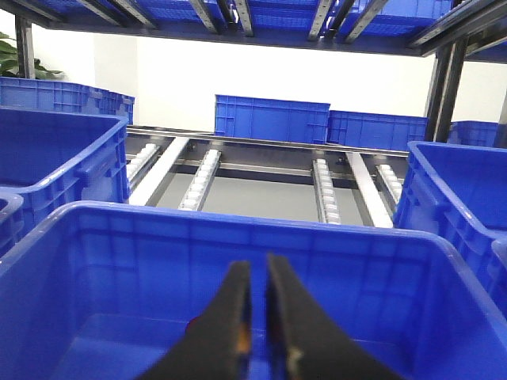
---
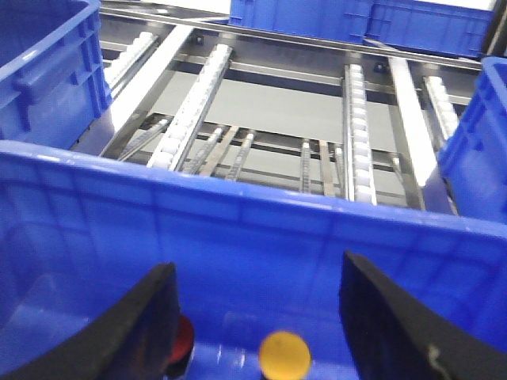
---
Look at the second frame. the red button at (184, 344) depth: 286 millimeters
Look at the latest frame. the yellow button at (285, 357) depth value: 284 millimeters
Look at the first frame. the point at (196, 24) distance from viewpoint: 1779 millimeters
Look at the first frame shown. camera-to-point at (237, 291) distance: 93 millimeters
